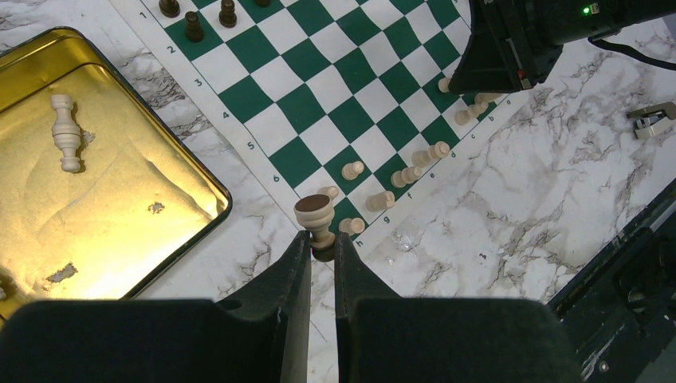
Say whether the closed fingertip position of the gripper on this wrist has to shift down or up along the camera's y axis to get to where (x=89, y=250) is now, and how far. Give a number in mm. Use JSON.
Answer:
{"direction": "down", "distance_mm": 23}

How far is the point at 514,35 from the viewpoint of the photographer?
0.849 ft

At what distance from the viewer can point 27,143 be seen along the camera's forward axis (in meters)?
0.260

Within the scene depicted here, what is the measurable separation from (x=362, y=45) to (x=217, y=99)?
0.531ft

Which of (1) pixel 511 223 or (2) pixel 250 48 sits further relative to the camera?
(1) pixel 511 223

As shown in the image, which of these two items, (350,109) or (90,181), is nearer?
(90,181)

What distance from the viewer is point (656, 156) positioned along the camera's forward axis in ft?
1.619

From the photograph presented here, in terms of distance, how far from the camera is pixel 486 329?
0.107 ft

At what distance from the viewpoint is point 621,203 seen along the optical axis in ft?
1.499

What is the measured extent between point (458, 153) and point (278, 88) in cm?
20.7

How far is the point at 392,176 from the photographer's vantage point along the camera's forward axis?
35.1cm

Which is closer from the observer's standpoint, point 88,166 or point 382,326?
point 382,326

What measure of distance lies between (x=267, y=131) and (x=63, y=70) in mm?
164

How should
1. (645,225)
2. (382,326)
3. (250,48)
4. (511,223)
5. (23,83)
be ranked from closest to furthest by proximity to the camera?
(382,326) → (23,83) → (250,48) → (511,223) → (645,225)

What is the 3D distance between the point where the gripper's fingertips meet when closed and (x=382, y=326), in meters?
0.116

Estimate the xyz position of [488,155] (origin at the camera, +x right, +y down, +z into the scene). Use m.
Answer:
(0.170, -0.047, 0.398)

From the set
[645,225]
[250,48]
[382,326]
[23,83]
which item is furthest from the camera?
[645,225]

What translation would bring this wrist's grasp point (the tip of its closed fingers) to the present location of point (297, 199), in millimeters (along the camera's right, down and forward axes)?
(-33, -16, 172)

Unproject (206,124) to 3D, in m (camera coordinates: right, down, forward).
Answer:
(-0.119, -0.063, 0.306)

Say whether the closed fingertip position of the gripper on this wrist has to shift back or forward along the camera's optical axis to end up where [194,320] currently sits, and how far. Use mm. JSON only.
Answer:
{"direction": "back", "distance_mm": 114}

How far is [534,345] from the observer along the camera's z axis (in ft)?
0.104

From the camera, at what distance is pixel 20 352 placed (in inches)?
1.22

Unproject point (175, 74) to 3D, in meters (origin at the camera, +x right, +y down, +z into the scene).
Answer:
(-0.146, -0.107, 0.302)

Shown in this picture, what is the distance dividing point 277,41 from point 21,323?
0.345 m

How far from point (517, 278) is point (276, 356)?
0.393 meters

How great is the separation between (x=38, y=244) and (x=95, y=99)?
120mm

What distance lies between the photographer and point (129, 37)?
0.970ft
